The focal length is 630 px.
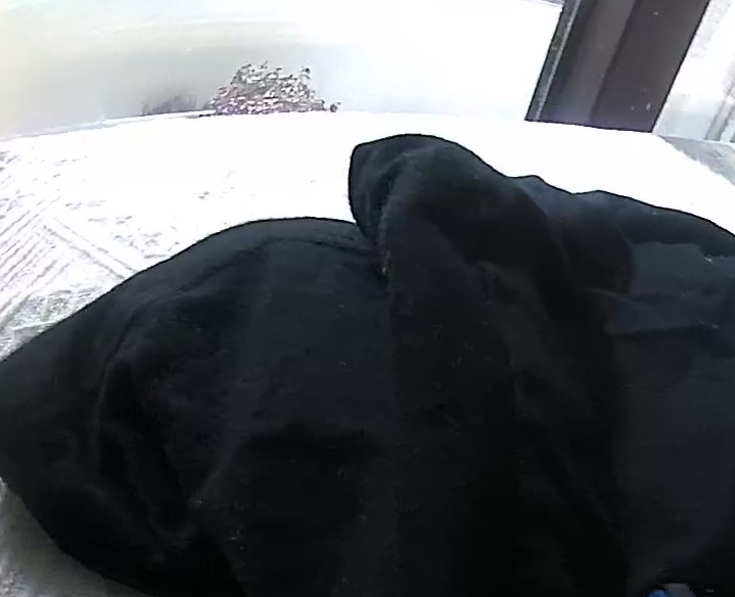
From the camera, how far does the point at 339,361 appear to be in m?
0.113

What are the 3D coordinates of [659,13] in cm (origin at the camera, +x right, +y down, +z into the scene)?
(17.5, -19.5, 35.0)

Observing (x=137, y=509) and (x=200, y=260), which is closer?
(x=137, y=509)

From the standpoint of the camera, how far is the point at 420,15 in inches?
64.36

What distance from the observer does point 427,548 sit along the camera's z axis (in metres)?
0.089

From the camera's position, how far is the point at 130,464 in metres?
0.116

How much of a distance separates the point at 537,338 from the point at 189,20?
1.632m

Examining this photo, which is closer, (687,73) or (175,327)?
(175,327)

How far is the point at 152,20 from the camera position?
145.7cm

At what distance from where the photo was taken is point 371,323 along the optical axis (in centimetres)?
12.0

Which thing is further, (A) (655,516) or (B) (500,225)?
(B) (500,225)

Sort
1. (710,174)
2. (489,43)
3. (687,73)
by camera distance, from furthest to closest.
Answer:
(489,43) → (687,73) → (710,174)

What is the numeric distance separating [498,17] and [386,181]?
178.6 centimetres

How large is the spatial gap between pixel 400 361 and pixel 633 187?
233mm

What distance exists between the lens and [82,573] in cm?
11.7

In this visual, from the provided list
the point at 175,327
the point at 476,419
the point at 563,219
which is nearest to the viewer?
the point at 476,419

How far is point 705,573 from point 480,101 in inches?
73.08

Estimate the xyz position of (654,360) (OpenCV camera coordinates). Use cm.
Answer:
(7.4, 1.4, 15.2)

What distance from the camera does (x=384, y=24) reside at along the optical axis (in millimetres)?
1621

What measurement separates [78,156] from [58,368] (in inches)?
5.97

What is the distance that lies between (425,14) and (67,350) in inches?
67.81

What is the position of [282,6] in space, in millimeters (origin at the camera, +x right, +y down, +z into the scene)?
(-244, -772, 1527)

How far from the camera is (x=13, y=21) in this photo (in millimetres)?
1322
